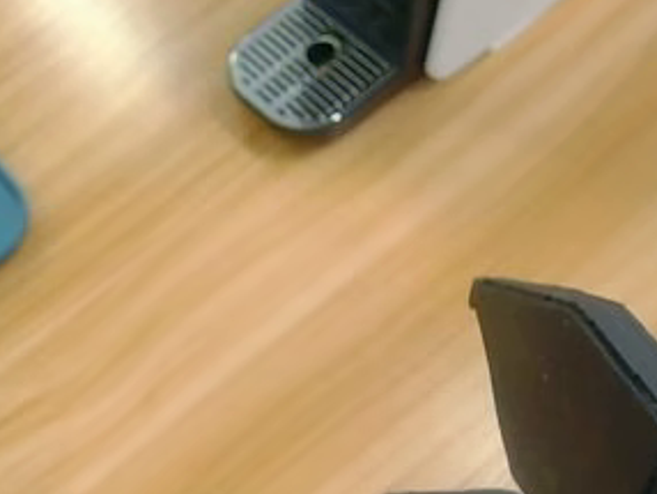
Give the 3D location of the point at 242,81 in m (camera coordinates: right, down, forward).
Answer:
(-0.051, -0.095, 0.416)

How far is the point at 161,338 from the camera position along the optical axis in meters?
0.363

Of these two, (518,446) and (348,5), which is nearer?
(518,446)

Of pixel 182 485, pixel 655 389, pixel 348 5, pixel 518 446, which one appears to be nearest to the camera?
pixel 655 389

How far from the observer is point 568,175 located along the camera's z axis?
41.5 centimetres

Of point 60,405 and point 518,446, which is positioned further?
point 60,405

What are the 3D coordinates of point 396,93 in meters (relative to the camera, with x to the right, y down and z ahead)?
(0.038, -0.088, 0.432)

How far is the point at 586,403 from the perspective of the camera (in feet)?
0.319

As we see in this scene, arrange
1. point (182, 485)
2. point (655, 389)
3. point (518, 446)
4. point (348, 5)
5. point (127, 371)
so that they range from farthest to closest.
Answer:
point (348, 5)
point (127, 371)
point (182, 485)
point (518, 446)
point (655, 389)

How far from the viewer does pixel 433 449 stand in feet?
1.109

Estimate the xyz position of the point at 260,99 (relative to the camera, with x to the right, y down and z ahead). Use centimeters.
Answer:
(-4.0, -8.3, 41.0)

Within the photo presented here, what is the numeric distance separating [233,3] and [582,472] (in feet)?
1.433

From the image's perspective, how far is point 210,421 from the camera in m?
0.342

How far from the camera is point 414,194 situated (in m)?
0.409

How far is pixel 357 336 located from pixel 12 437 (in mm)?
193

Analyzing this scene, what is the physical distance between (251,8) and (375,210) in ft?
0.562

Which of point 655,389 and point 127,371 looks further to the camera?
point 127,371

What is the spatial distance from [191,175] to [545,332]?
33.0 cm

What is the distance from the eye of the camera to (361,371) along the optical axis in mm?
357

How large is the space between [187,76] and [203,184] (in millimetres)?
82

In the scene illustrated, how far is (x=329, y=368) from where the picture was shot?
0.357 metres

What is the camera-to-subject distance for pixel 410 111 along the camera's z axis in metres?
0.435

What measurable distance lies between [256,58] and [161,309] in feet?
0.522
